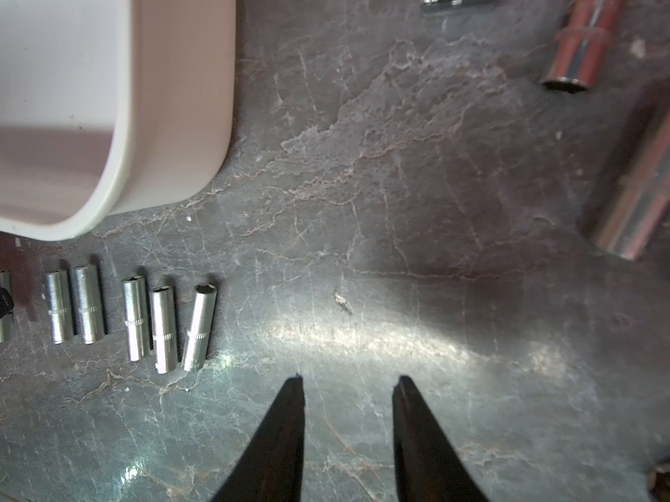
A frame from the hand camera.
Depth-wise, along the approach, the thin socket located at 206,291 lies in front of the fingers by 0.07 m.
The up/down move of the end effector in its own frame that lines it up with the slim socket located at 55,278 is 0.04 m down.
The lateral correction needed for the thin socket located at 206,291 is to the left.
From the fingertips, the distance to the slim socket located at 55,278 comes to 0.23 m.
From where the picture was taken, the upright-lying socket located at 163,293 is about 0.18 m away.
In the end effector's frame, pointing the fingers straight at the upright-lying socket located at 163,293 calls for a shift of 0.10 m to the left and 0.03 m down.
